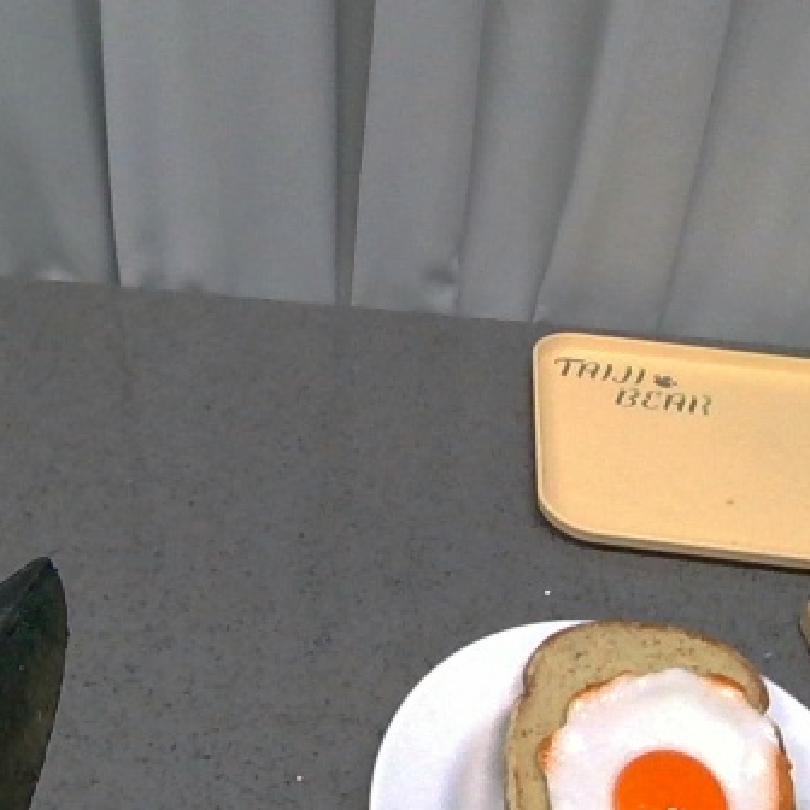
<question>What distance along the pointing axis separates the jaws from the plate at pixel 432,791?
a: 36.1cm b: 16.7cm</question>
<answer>b: 16.7cm</answer>
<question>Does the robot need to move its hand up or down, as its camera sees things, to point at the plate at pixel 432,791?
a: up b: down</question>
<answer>b: down</answer>
